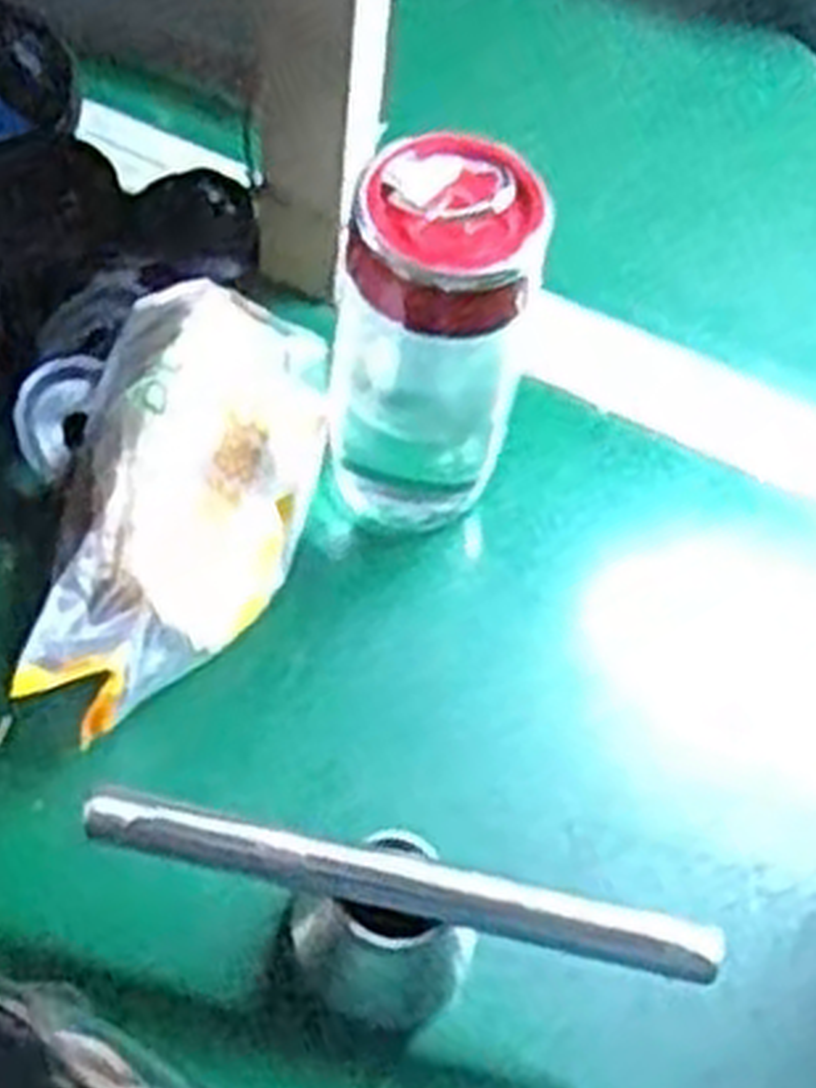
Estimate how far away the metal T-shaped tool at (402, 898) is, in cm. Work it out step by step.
Opposite edges: (84, 829), (725, 947)
Real span parallel to the image plane ≈ 21.6 cm
Span in the image = √((725 − 84)² + (947 − 829)²) = 652 px
Focal length ≈ 1620 px
Distance from the camera = focal length × real span ÷ span in the image = 1620 × 21.6 ÷ 652 = 53.7 cm
